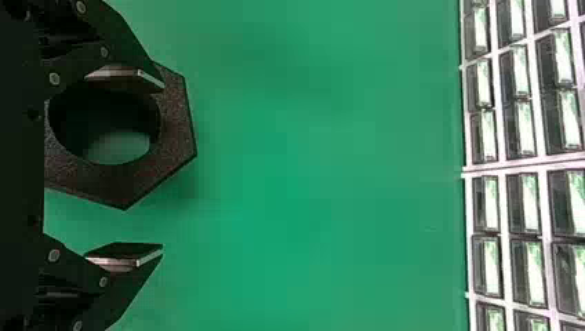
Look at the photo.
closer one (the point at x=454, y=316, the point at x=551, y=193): The point at x=551, y=193.
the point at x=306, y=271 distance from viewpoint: 31.9 cm.
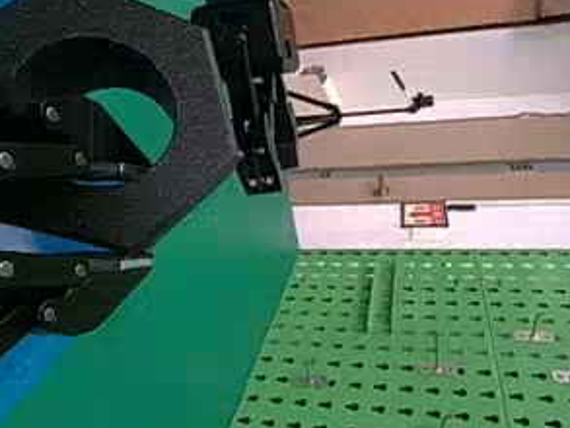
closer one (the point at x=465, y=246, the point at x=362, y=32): The point at x=465, y=246.
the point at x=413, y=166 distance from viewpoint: 189.1 cm.
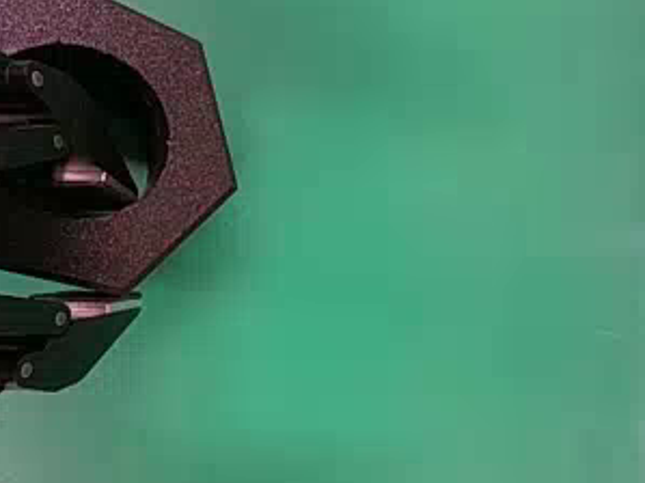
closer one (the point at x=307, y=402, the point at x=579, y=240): The point at x=307, y=402.
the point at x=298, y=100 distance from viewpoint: 29.5 cm.
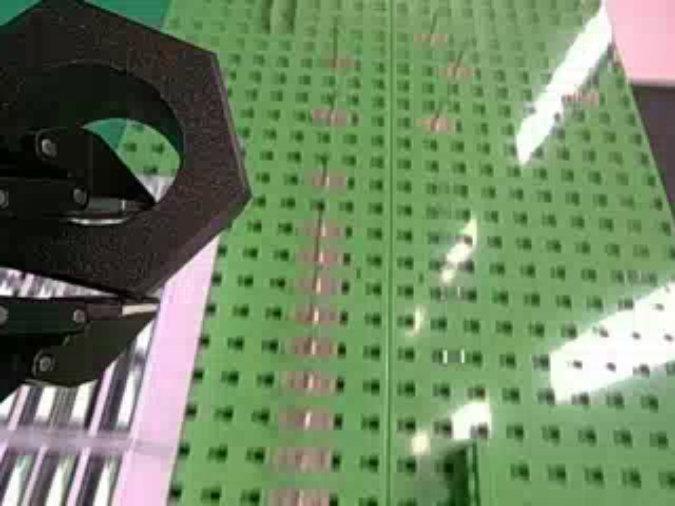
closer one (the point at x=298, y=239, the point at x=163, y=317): The point at x=163, y=317.
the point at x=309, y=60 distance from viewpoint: 94.6 cm.
